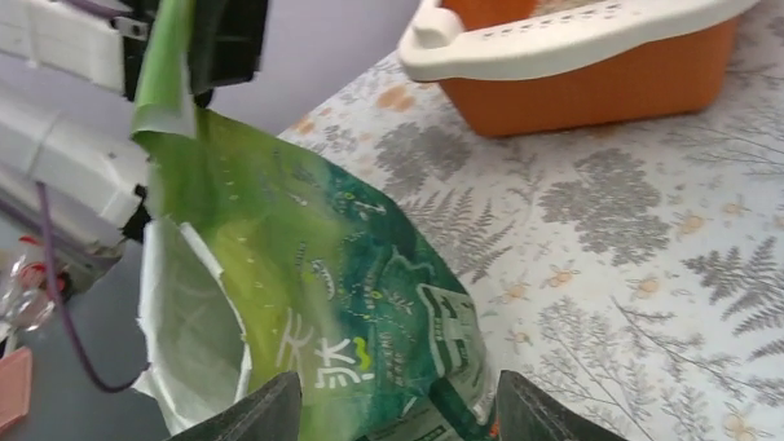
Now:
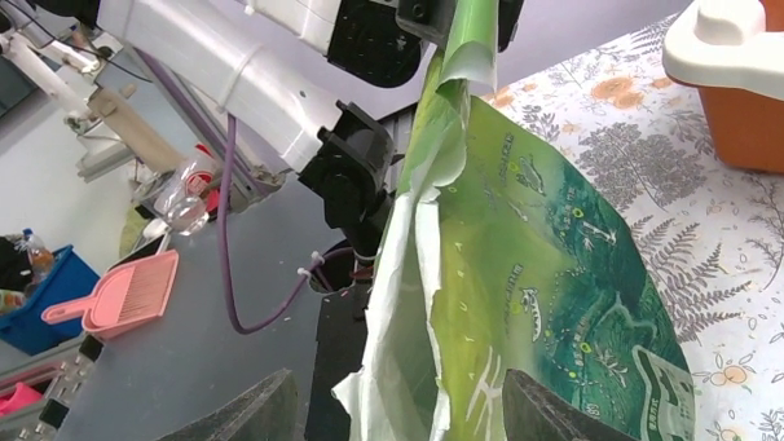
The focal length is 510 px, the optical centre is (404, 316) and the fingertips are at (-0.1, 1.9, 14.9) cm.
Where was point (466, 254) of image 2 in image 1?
[252, 244]
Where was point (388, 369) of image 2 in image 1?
[185, 353]
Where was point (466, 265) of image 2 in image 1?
[254, 253]
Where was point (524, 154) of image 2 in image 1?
[292, 160]
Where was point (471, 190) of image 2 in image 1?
[250, 192]
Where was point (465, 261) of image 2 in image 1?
[252, 251]
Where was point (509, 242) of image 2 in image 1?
[289, 226]
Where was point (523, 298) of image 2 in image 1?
[312, 267]
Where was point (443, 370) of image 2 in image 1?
[247, 328]
